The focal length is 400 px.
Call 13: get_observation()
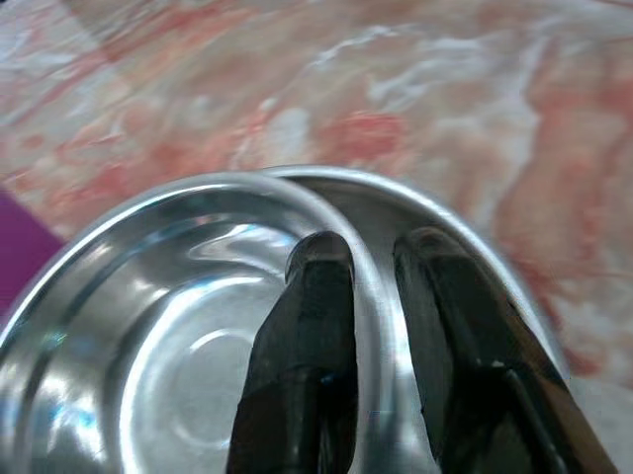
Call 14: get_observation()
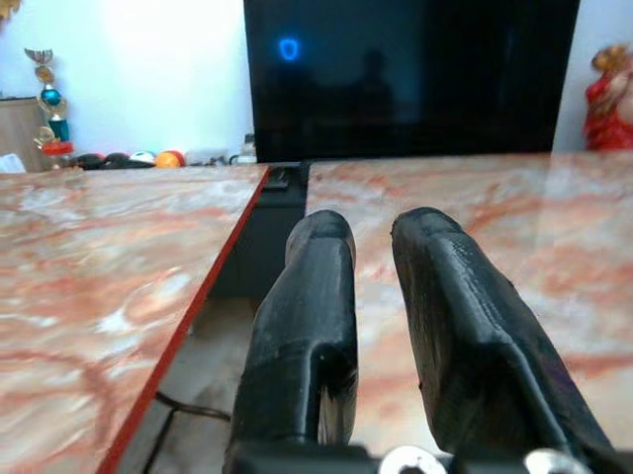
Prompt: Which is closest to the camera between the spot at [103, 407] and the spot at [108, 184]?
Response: The spot at [103, 407]

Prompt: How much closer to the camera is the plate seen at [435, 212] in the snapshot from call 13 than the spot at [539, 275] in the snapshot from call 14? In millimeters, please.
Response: 260 millimeters

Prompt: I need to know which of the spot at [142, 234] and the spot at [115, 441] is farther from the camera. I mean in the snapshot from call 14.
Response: The spot at [142, 234]

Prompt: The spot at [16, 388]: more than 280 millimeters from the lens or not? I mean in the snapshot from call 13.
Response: Nope

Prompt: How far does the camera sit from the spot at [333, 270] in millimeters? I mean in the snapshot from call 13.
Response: 78 millimeters

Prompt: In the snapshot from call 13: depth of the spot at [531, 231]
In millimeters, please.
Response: 171 millimeters

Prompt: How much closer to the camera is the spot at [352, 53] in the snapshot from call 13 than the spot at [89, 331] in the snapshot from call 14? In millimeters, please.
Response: 86 millimeters

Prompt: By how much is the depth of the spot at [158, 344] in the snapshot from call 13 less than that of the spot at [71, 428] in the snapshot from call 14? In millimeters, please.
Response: 103 millimeters

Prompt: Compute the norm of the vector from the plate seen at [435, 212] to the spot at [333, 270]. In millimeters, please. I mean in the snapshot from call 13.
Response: 94 millimeters

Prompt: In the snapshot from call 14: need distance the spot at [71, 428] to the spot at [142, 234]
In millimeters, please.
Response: 364 millimeters

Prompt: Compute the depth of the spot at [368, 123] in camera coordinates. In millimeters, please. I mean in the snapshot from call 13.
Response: 234 millimeters

